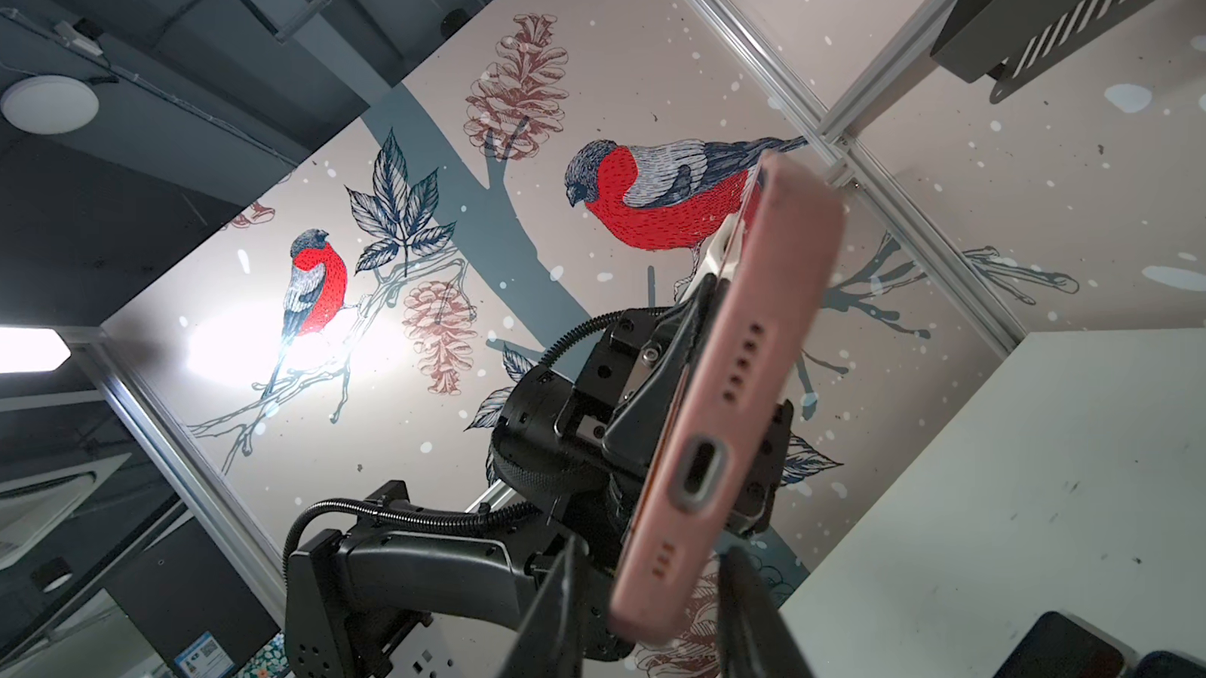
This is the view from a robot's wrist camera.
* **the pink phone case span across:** 1.2 cm.
